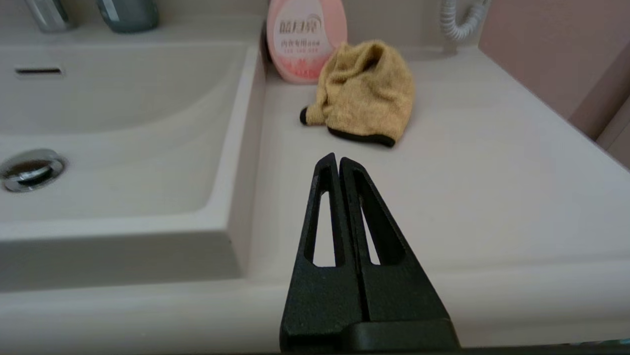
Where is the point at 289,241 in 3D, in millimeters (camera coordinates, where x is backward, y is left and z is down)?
(-264, 21, 53)

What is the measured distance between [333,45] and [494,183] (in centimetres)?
26.7

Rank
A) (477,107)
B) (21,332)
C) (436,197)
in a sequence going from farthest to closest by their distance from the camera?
(477,107) > (436,197) > (21,332)

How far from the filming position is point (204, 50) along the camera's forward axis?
17.33 inches

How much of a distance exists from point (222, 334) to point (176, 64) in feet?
1.217

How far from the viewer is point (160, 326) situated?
0.712ft

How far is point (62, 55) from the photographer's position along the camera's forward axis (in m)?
0.433

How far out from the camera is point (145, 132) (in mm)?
469

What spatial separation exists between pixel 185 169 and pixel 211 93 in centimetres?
13.2

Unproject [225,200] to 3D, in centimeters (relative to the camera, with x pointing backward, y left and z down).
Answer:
(-22.2, 6.1, 1.6)

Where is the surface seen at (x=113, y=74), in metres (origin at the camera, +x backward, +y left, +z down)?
(-0.446, 0.281, -0.143)

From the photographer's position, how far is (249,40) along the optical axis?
44.5 cm

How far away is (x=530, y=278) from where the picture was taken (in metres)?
0.233

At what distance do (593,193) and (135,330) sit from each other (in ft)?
1.316

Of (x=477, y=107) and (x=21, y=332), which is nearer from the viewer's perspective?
(x=21, y=332)

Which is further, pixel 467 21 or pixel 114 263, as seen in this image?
pixel 467 21

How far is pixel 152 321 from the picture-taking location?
217mm

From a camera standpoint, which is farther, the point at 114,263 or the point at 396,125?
the point at 396,125

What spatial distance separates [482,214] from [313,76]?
28.8 cm

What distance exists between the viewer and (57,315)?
0.217m

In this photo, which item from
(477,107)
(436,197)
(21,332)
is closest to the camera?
(21,332)

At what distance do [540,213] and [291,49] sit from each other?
0.345m

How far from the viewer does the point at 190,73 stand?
450mm
